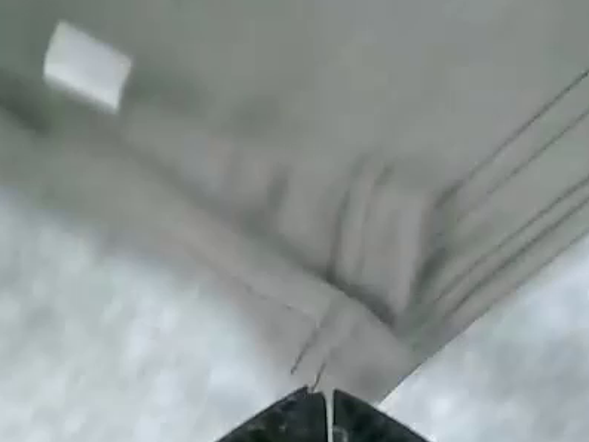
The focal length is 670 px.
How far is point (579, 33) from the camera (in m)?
0.155
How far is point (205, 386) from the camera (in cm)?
19.9
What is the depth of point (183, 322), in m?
0.190
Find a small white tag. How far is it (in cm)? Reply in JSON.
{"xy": [86, 60], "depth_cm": 16.0}
